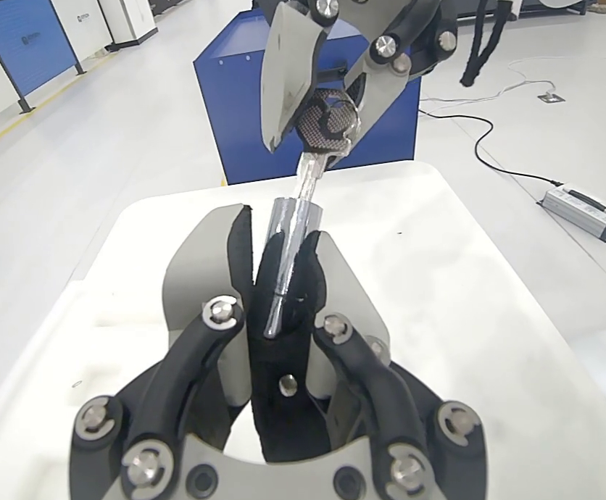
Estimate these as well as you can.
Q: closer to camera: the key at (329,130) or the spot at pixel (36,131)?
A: the key at (329,130)
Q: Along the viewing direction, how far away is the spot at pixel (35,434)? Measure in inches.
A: 12.1 inches
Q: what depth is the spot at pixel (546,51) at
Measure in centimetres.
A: 286.0 centimetres
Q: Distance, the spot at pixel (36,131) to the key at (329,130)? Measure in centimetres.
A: 390.7 centimetres
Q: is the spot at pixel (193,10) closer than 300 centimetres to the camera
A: nope
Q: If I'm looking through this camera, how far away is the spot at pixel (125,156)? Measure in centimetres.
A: 226.2 centimetres
